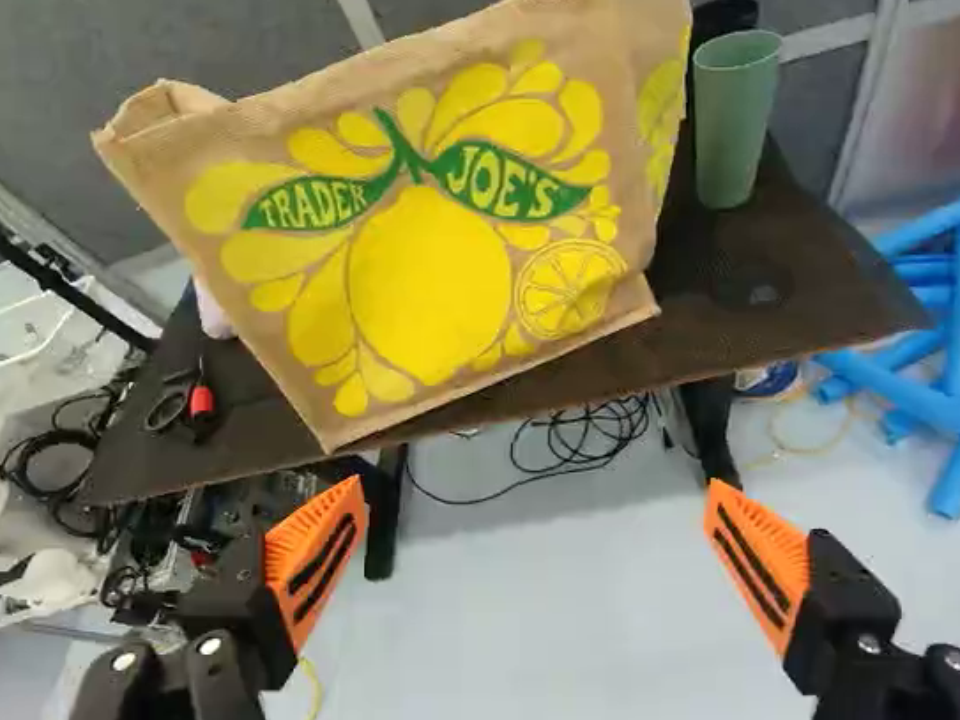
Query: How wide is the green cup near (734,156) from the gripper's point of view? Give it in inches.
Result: 3.2 inches.
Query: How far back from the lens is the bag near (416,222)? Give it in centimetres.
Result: 40.4 centimetres.
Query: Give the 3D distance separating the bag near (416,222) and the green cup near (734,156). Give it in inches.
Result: 16.0 inches.
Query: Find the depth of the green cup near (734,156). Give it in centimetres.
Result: 52.6 centimetres.
